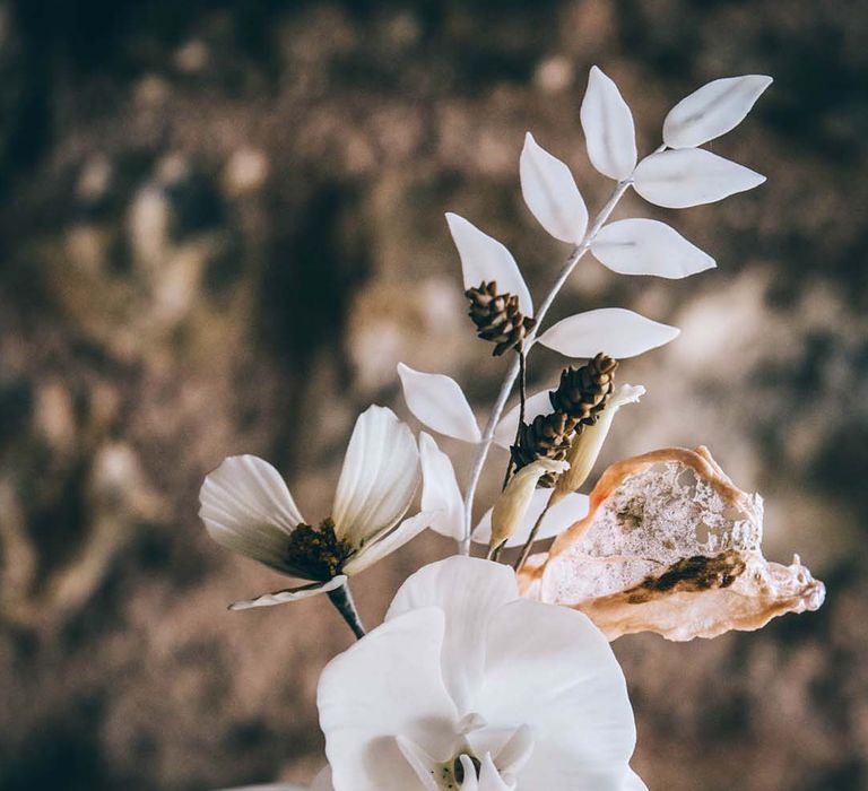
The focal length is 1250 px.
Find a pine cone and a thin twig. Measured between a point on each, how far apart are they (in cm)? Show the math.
Pine cone: pixel (544, 442), depth ≈ 34.1 cm
Thin twig: pixel (515, 366), depth ≈ 35.8 cm
Difference in the image plane ≈ 2.2 cm
Depth difference = 35.8 - 34.1 = 1.7 cm
Total distance = √(difference in the image plane² + depth difference²) = √(2.2² + 1.7²) = 2.8 cm
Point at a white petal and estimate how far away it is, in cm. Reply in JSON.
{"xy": [560, 696], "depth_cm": 33.1}
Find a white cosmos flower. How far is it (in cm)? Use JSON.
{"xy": [339, 537], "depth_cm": 35.9}
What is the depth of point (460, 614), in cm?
32.9
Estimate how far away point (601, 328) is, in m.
0.359
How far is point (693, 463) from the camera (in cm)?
36.3
